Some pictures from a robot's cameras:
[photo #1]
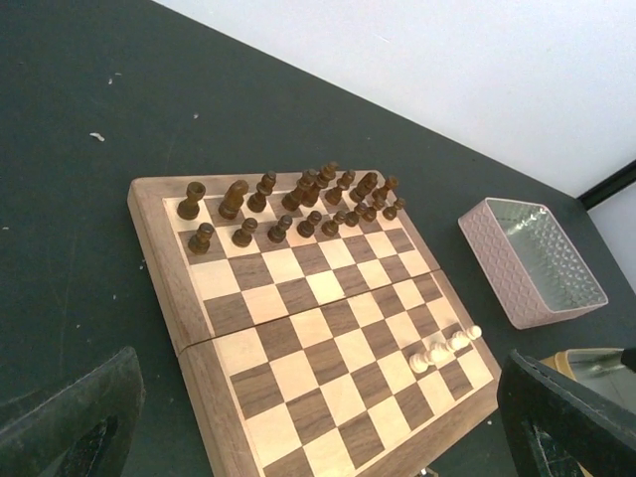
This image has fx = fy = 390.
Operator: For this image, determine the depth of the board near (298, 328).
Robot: About 30.4 cm
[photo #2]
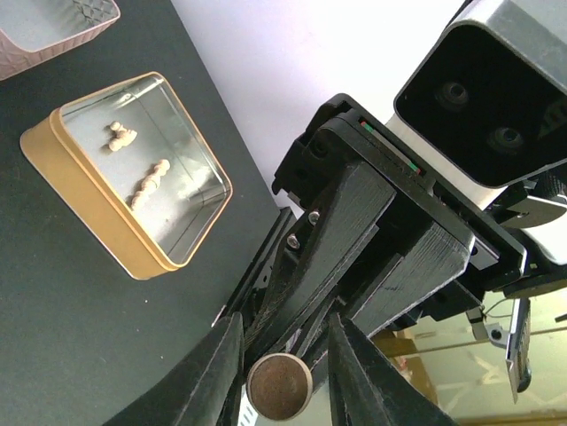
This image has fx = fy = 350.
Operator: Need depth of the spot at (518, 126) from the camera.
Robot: About 8.8 cm
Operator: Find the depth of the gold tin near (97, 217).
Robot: About 32.2 cm
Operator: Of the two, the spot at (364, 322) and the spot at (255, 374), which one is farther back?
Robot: The spot at (364, 322)
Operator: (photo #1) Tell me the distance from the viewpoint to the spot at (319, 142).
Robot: About 49.8 cm
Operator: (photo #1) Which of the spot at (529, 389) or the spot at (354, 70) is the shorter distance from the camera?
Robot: The spot at (529, 389)
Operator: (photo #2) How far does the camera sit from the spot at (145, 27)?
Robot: About 52.4 cm
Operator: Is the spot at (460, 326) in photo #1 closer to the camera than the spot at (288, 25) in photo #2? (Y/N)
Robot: Y
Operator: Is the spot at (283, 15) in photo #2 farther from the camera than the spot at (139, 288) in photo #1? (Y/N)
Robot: Y
